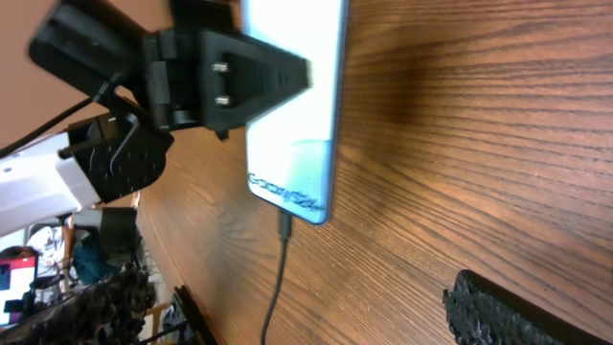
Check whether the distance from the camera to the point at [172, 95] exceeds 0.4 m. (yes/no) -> No.
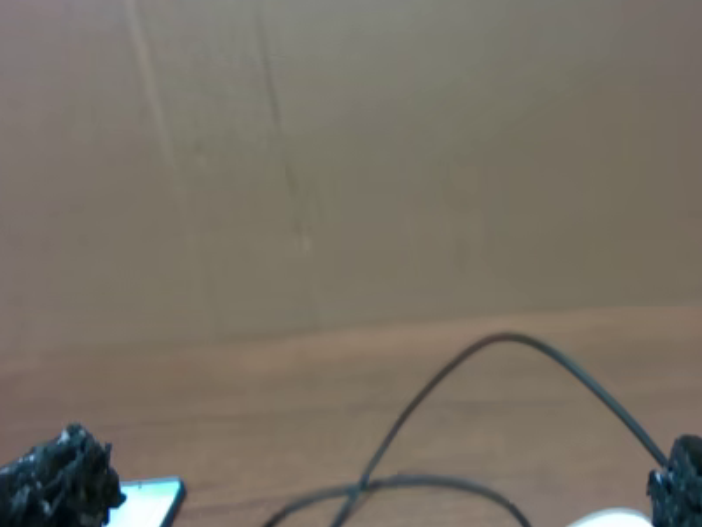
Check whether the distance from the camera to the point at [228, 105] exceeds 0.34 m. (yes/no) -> Yes.
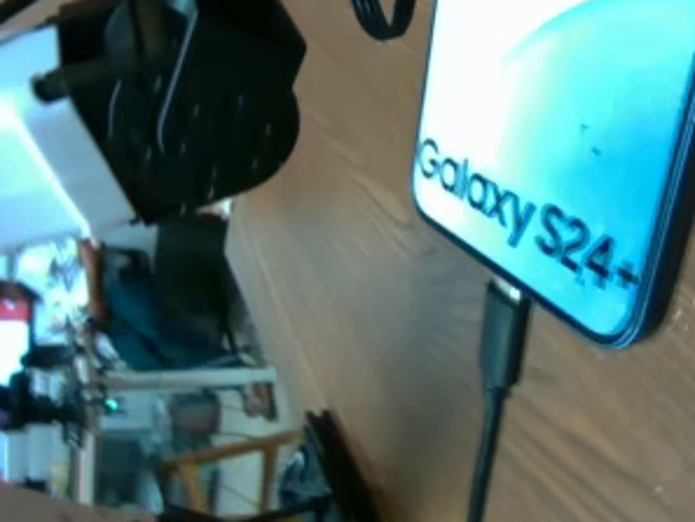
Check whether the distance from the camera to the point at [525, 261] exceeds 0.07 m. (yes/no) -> Yes.
